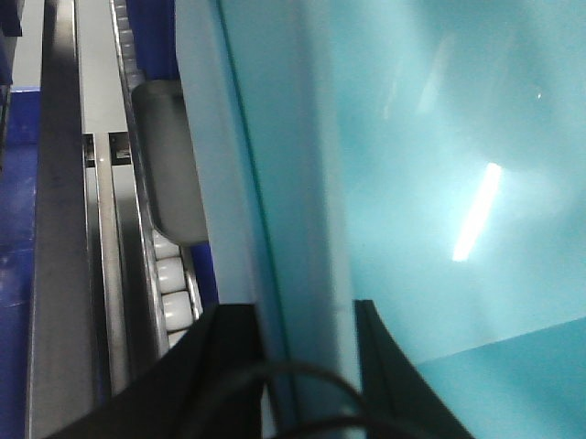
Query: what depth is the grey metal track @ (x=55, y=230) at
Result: It's roughly 37.1 cm from the lens.
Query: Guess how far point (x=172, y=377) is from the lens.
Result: Looks like 7.7 cm.
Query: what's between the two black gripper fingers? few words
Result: the teal plastic edge
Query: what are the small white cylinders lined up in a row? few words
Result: rollers in a track
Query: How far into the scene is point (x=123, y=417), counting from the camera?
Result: That's 6.7 cm.
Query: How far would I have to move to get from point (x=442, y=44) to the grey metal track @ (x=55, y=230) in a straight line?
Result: Roughly 31.8 cm in a straight line.
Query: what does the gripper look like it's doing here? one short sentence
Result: It seems to be gripping the edge of a light blue plastic bin beside a roller rack.
